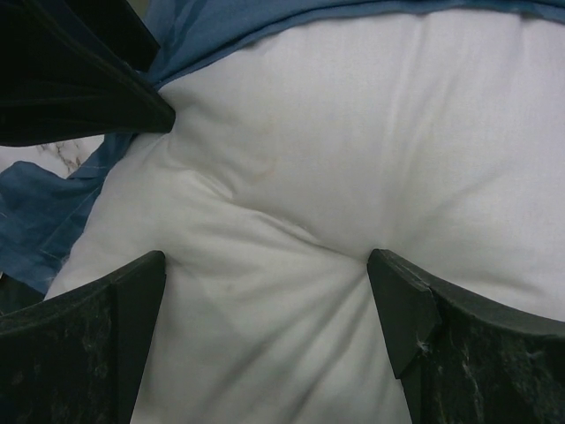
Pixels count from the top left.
Tell me how much farther the gripper must advance to line up with the white pillow seen at column 342, row 139.
[1] 3 centimeters
[2] 5 centimeters
1
What lateral correction lines the TCP up with the white pillow seen at column 342, row 139?
[1] left: 3 centimeters
[2] right: 3 centimeters
2
